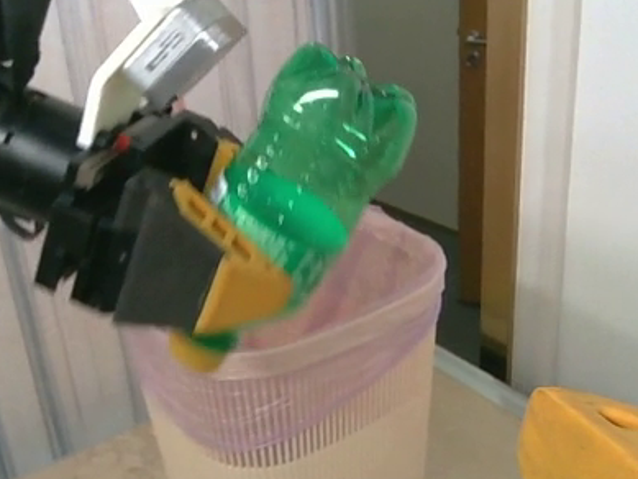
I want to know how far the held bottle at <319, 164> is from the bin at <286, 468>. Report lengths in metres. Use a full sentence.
As the crow flies, the held bottle at <319, 164> to the bin at <286, 468> is 0.297 metres.
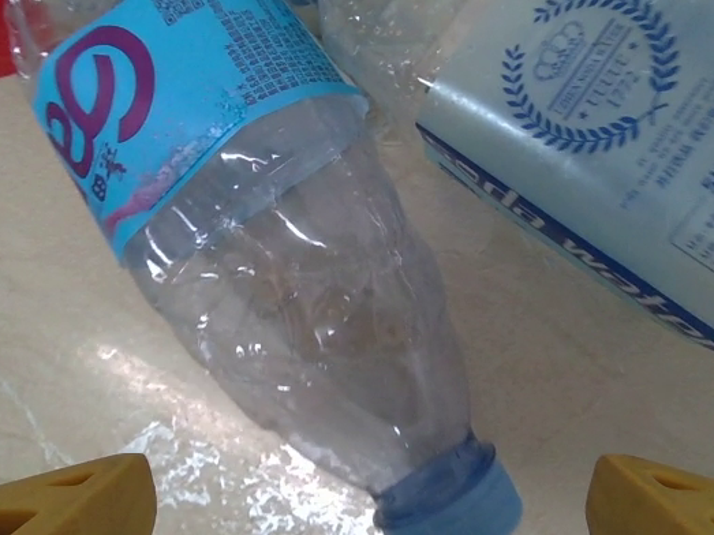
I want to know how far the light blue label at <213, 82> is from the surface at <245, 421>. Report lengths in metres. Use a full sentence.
As the crow flies, the light blue label at <213, 82> to the surface at <245, 421> is 0.096 metres.
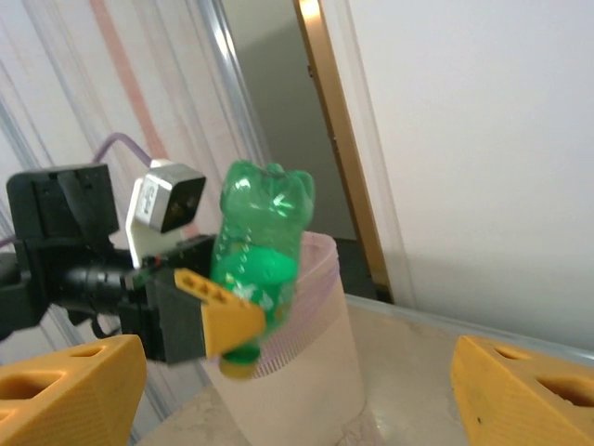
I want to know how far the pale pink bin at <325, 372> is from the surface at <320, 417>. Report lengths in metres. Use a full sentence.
As the crow flies, the pale pink bin at <325, 372> to the surface at <320, 417> is 0.071 metres.
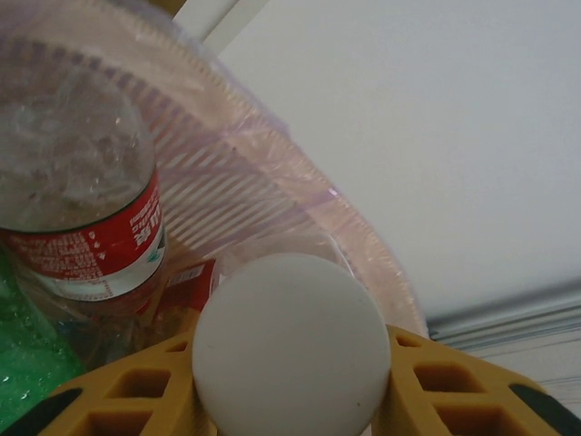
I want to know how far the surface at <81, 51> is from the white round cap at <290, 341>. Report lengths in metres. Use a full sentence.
As the crow flies, the surface at <81, 51> to the white round cap at <290, 341> is 0.126 metres.
